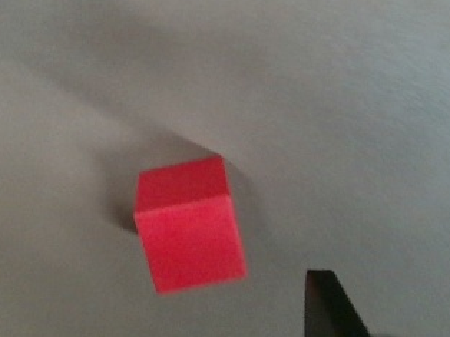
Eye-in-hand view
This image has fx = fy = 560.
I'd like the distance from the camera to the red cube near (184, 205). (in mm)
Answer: 180 mm
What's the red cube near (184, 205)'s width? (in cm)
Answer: 3.1 cm
